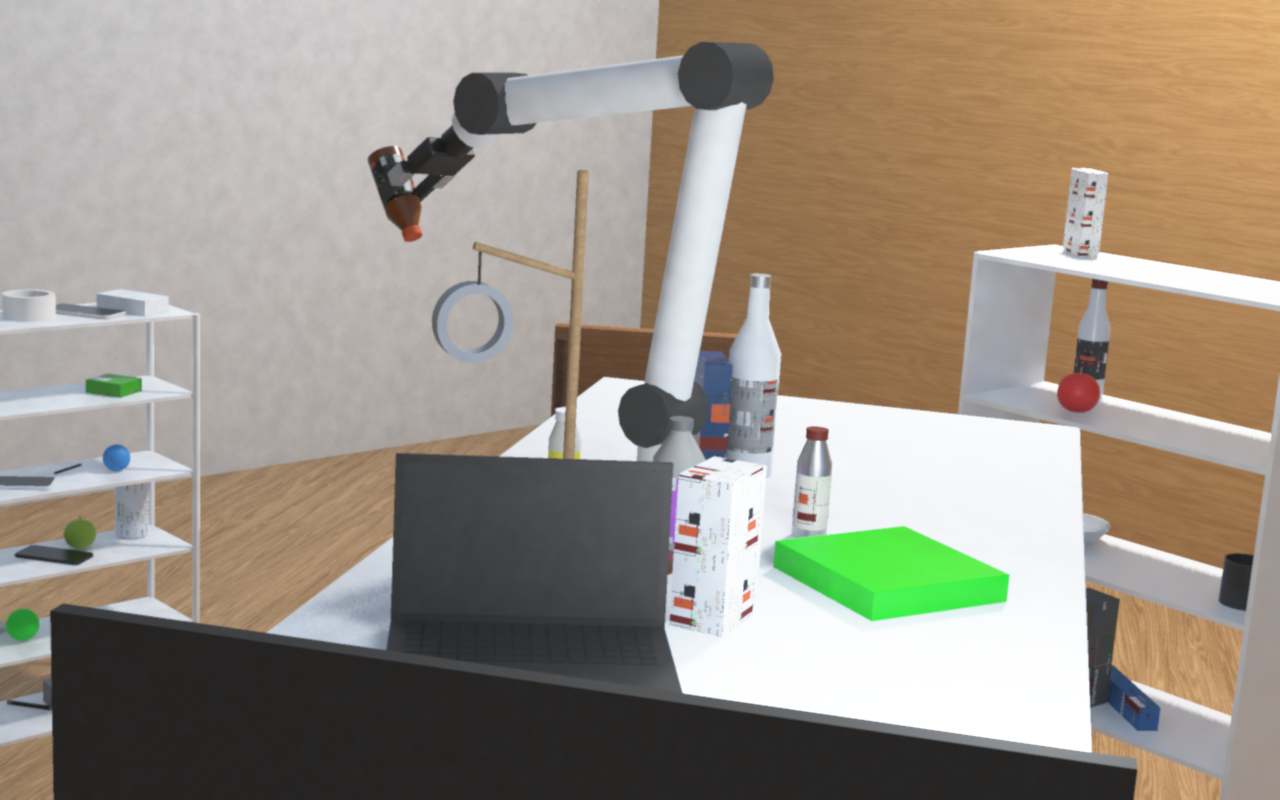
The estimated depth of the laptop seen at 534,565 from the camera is 1.9 meters.
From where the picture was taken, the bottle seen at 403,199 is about 2.7 meters away.
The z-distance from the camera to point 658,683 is 1.8 meters.
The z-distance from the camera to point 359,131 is 5.7 meters.
